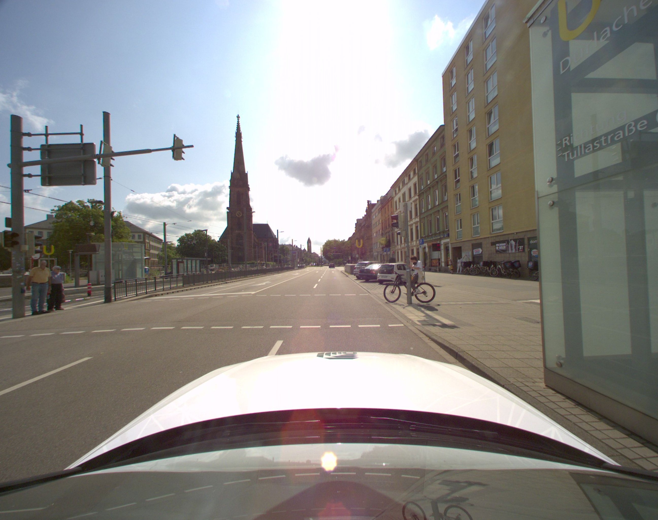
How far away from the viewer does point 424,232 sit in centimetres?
3676

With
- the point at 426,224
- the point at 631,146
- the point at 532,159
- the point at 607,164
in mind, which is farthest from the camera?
the point at 426,224

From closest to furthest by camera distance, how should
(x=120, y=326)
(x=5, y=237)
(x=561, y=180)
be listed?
(x=561, y=180) → (x=120, y=326) → (x=5, y=237)

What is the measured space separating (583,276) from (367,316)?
4.94 m

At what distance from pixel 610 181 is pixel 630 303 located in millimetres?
998

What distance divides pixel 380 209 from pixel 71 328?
61838 millimetres

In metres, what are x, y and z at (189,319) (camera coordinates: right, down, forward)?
(-3.87, 1.63, 6.62)

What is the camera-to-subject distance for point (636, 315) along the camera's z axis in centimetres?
194

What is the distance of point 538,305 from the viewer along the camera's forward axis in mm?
2805

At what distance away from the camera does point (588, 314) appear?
2283mm

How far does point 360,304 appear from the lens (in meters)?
8.86

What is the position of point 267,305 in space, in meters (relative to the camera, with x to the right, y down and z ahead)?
(-2.38, 1.65, 8.81)

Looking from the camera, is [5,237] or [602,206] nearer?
[602,206]

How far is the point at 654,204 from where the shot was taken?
1.82 metres

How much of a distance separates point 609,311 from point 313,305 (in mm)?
7346

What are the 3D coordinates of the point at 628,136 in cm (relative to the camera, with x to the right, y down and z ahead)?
(233, -95, 195)

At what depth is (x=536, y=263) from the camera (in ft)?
9.29

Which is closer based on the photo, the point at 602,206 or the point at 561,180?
the point at 602,206

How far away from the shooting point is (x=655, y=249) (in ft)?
5.97

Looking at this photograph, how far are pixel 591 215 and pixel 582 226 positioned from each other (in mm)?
116

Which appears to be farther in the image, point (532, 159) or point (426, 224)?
point (426, 224)

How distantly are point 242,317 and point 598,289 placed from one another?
680 cm

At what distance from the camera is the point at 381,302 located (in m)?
9.24
